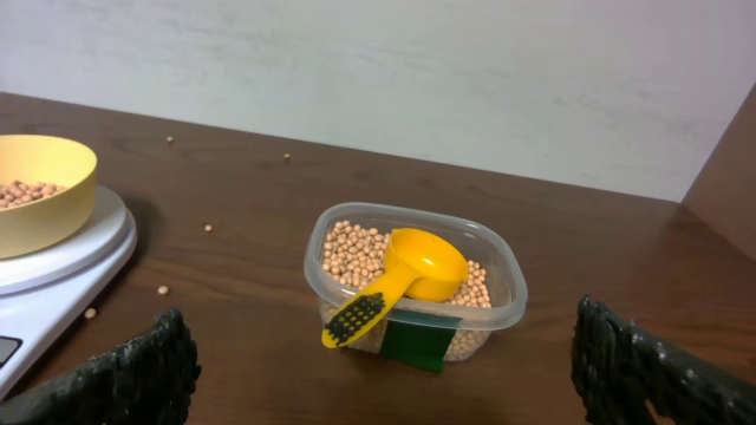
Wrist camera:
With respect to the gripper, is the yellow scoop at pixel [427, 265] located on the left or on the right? Right
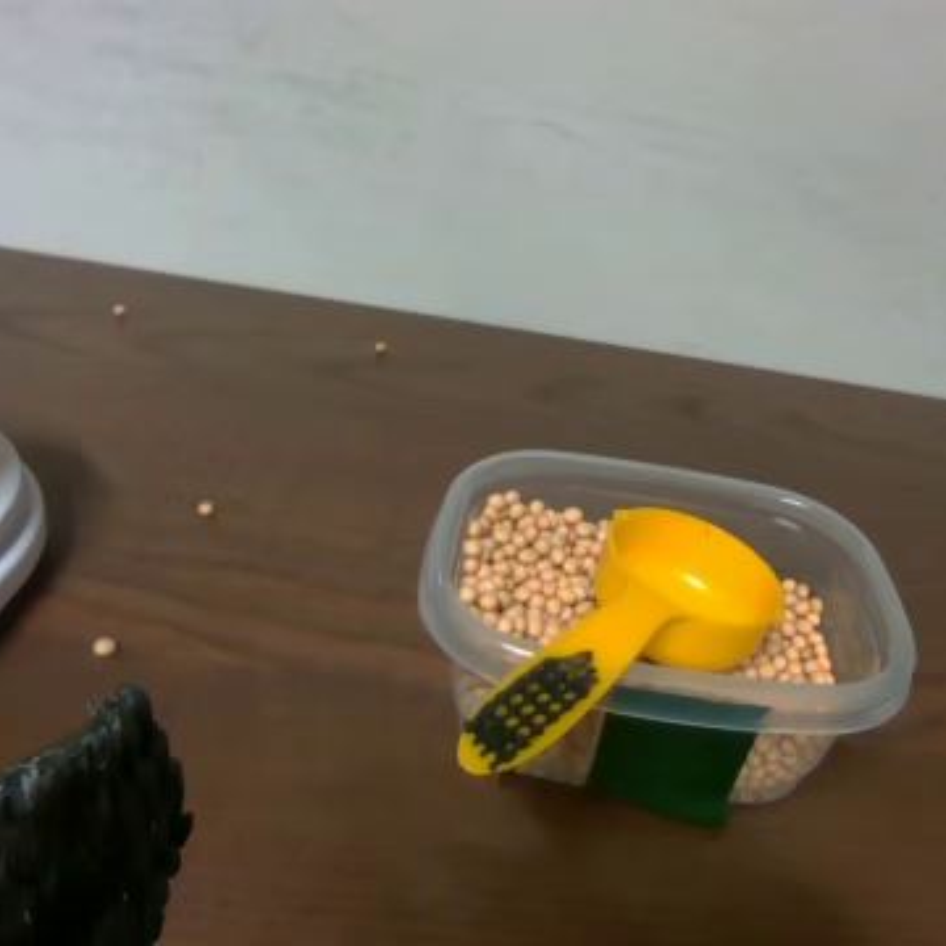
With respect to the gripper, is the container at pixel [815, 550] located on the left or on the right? Right
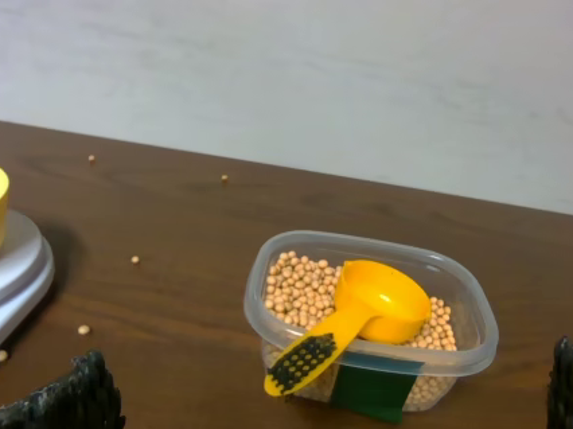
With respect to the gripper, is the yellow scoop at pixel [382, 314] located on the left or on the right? Right
